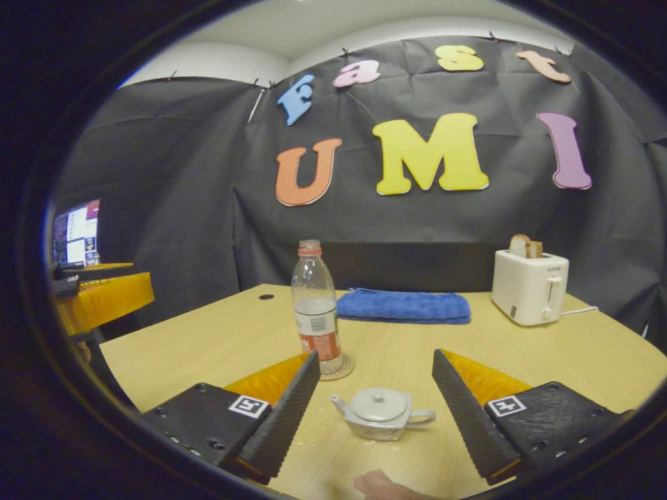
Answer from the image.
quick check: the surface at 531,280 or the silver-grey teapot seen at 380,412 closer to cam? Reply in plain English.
Looks like the silver-grey teapot seen at 380,412.
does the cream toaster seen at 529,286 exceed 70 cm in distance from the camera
No
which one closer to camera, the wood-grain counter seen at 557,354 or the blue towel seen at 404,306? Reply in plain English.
The wood-grain counter is closer.
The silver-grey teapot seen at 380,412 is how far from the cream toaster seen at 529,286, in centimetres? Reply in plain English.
Estimated: 41 cm.
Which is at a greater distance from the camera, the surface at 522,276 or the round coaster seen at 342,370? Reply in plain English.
The surface at 522,276 is deeper.
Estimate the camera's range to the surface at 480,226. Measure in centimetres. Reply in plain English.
The camera is 57 cm from the surface at 480,226.
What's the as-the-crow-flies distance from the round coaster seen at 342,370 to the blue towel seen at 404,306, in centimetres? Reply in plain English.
Roughly 27 cm in a straight line.
